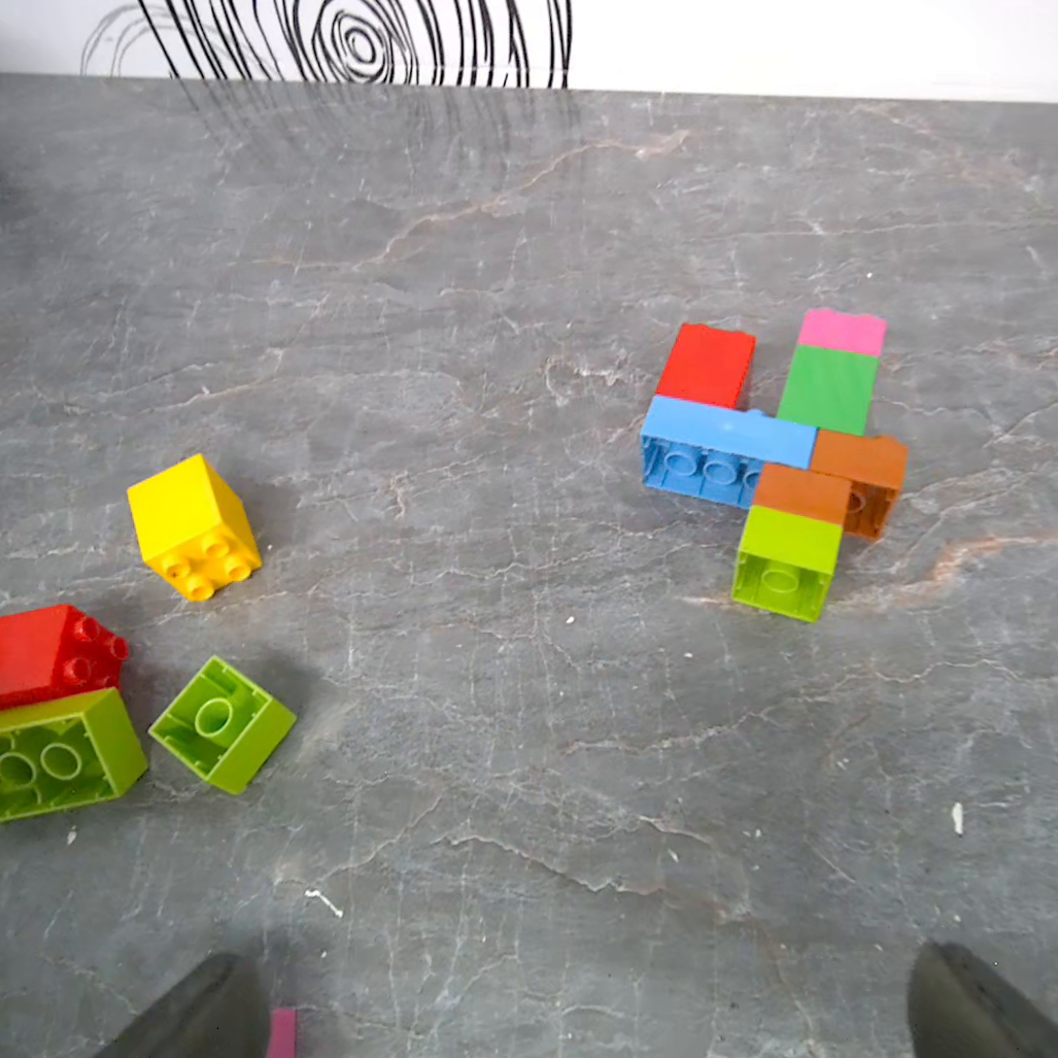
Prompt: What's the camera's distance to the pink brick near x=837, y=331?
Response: ~27.8 centimetres.

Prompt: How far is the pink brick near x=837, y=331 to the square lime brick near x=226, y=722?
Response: ~27.4 centimetres.

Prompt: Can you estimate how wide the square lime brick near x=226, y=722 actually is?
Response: ~3.9 centimetres.

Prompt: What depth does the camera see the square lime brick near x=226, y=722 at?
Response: ~25.2 centimetres.

